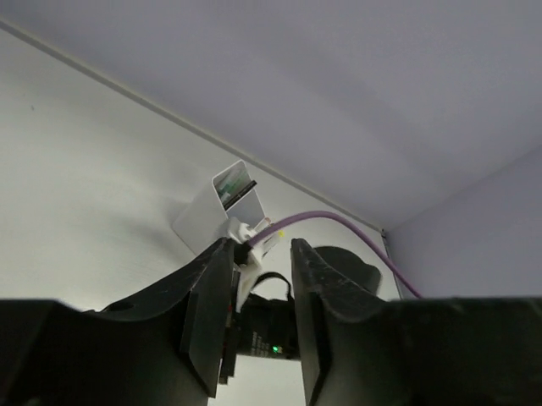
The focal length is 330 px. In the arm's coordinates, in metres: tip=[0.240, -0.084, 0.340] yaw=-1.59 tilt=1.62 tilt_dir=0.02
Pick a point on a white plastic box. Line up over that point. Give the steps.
White plastic box: pixel (200, 224)
Spot straight below the gripper: (67, 395)
Error right in the picture ≈ 0.086 m
Error up in the picture ≈ 0.238 m
Picture right, in the arm's axes = (cos(yaw), sin(yaw)) = (cos(-1.59), sin(-1.59)) = (-0.019, -1.000)
Picture up, in the arm's axes = (-sin(yaw), cos(yaw)) = (1.000, -0.019)
Move = error right * picture right + error up * picture up = 0.086 * (-0.019, -1.000) + 0.238 * (1.000, -0.019) = (0.236, -0.091) m
Target = tip + move = (0.240, -0.084) + (0.236, -0.091) = (0.476, -0.175) m
Distance to move = sqrt(0.236^2 + (-0.091)^2) = 0.253 m
Already lined up (within 0.02 m)? 0.253 >= 0.02, so no
